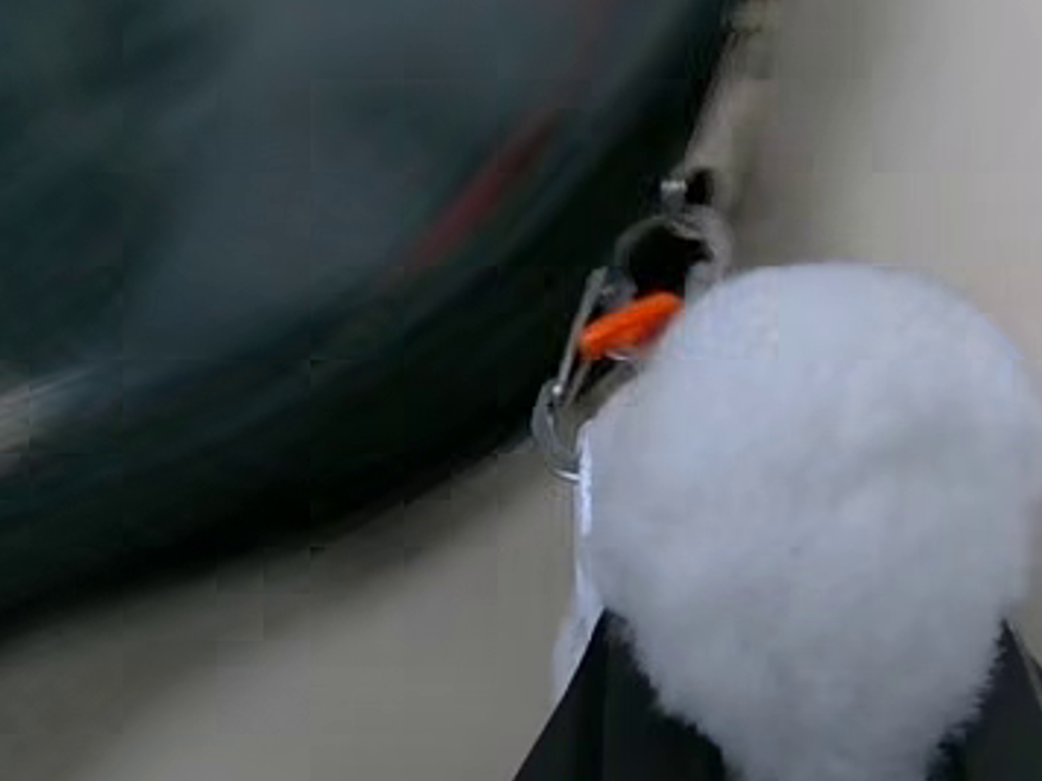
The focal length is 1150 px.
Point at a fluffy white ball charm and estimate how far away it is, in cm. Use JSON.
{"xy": [818, 478], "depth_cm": 6.6}
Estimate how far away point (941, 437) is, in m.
0.068
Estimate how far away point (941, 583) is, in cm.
6.6
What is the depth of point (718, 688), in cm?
6.6
